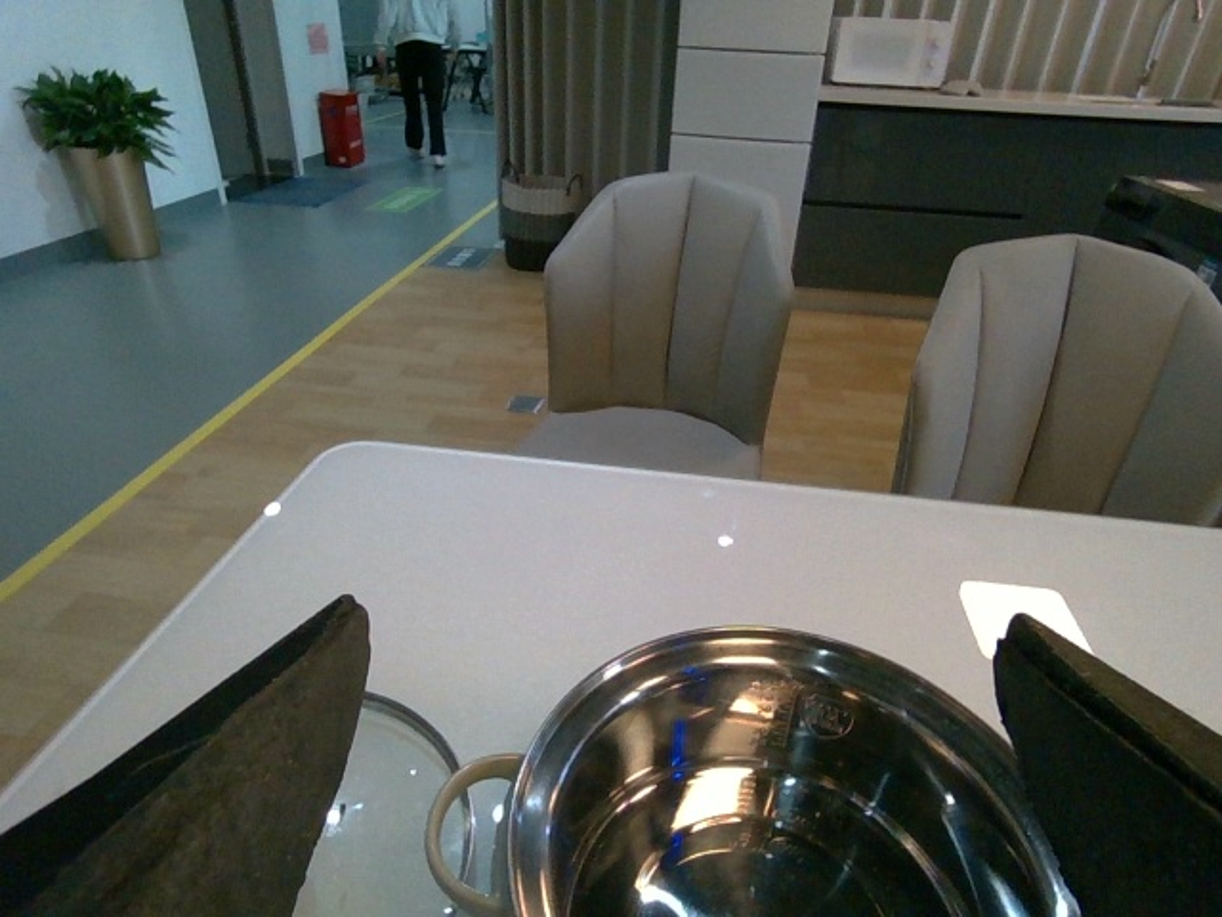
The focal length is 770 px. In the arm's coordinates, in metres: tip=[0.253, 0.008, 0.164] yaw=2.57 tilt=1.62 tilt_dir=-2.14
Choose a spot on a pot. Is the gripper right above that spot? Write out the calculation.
Pot: pixel (732, 768)
Where the gripper would land: below the image
Error right in the image ≈ 0.064 m
Error up in the image ≈ 0.210 m
Image right, in the arm's axes = (cos(yaw), sin(yaw)) = (cos(2.57), sin(2.57)) = (-0.841, 0.541)
Image up, in the arm's axes = (-sin(yaw), cos(yaw)) = (-0.541, -0.841)
Move = error right · image right + error up · image up = 0.064 · (-0.841, 0.541) + 0.210 · (-0.541, -0.841) = (-0.167, -0.142) m
Target = tip + move = (0.253, 0.008) + (-0.167, -0.142) = (0.086, -0.134) m
Length of the move = √((-0.167)² + (-0.142)²) = 0.219 m
Lined up (within 0.02 m)? 0.219 ≥ 0.02, so no
